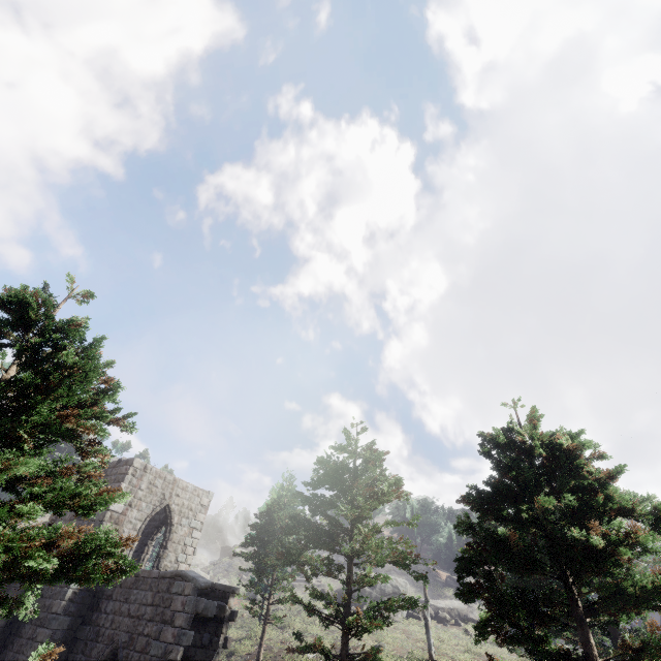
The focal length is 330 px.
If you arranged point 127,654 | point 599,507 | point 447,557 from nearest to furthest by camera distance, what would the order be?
1. point 599,507
2. point 127,654
3. point 447,557

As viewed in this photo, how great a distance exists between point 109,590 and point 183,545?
461 centimetres

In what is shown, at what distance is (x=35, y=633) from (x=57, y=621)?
3.04 feet

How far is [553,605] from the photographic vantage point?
8.24 metres

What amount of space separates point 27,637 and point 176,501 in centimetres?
693

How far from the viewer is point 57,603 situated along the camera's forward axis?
13.3m

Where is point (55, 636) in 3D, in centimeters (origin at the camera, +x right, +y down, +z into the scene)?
(-1072, 1193, 1288)

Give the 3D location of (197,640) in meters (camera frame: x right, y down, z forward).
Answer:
(-5.68, 13.28, 14.14)

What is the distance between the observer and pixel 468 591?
8445 millimetres

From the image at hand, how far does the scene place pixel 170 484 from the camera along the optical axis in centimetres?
1859

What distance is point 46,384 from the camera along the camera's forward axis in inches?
211

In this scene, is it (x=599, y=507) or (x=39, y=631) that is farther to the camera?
(x=39, y=631)

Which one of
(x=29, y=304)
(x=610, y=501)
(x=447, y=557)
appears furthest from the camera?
(x=447, y=557)

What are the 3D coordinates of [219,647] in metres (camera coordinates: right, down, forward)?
(-4.58, 13.07, 13.64)

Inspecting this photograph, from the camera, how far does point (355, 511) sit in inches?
502

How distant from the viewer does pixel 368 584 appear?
1284 cm

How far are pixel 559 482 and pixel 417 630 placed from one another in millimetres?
33558

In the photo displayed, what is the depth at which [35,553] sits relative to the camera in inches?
153

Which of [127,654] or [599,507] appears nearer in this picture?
[599,507]

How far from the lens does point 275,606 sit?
36.1m

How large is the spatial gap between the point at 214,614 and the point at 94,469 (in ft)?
35.6

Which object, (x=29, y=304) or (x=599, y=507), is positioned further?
(x=599, y=507)

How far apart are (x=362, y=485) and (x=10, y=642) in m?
15.4
